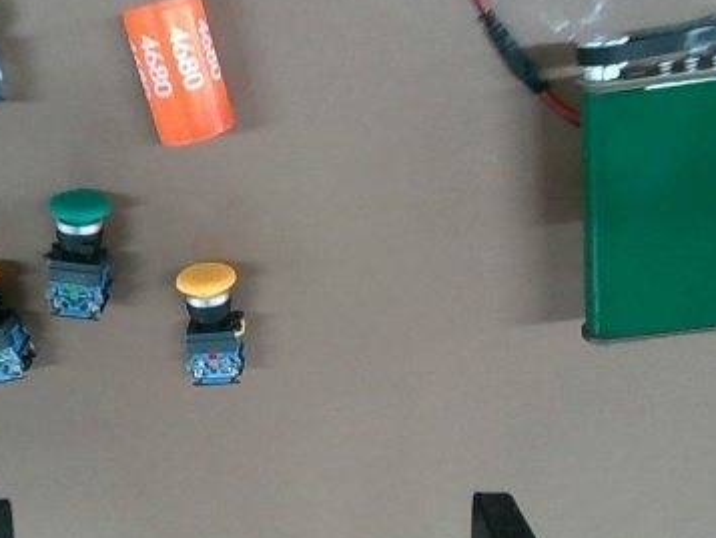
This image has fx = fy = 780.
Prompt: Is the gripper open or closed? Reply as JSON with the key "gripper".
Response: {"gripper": "open"}

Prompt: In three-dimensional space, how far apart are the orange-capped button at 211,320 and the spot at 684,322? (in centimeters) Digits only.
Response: 28.8

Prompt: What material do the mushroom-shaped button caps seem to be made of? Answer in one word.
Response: Plastic

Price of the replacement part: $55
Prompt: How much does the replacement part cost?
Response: The replacement part costs $55.

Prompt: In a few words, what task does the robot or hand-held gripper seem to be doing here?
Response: Picking up or sorting electrical parts

